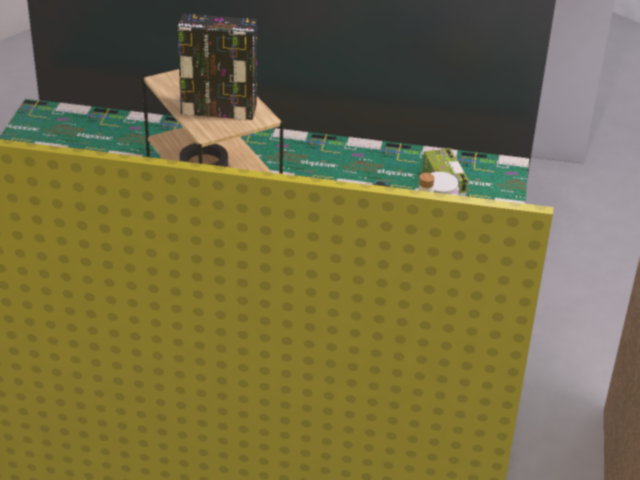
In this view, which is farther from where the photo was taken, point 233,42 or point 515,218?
point 233,42

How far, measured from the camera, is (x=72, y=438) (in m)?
2.674

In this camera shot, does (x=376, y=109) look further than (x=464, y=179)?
Yes

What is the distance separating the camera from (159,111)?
3.405m

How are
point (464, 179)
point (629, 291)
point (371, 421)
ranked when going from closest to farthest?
point (371, 421) → point (464, 179) → point (629, 291)

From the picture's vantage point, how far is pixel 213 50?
258.8cm

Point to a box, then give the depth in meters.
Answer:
(217,66), 2.609 meters

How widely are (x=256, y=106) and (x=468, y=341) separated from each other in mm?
731

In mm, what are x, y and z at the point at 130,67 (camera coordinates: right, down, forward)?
(-494, -449, 3337)

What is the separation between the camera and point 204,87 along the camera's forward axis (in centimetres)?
264.3

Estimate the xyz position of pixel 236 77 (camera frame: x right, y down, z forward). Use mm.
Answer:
(-171, -333, 2620)

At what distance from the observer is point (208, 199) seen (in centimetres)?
223.6

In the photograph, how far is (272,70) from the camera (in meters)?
3.270

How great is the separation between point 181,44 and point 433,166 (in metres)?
0.716

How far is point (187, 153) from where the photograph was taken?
281.1 centimetres

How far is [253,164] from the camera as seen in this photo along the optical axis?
282.2 cm

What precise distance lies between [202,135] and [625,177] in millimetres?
2357

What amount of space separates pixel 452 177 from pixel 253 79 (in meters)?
0.512
